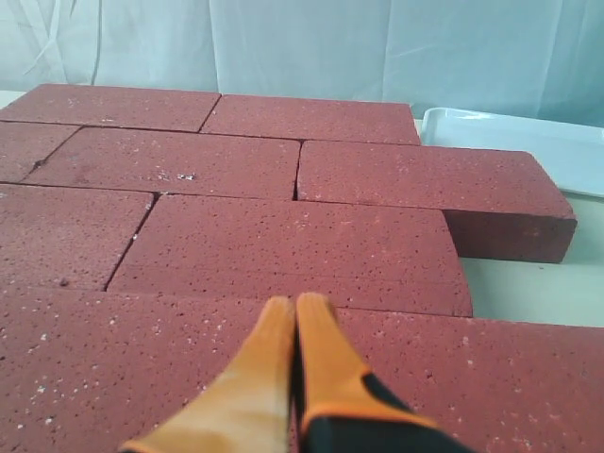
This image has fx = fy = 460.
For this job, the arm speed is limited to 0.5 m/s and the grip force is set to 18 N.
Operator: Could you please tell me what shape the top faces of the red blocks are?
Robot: The top faces of the red blocks are rectangular.
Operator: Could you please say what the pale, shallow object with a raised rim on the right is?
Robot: It looks like a white tray.
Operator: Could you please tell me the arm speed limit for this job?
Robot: The arm speed is limited to 0.5 m/s.
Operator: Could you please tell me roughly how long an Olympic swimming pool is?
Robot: An Olympic swimming pool is 50 metres long.
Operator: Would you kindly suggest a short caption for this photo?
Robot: Gripper above rows of red bricks
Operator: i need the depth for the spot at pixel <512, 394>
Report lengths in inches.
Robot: 10 in
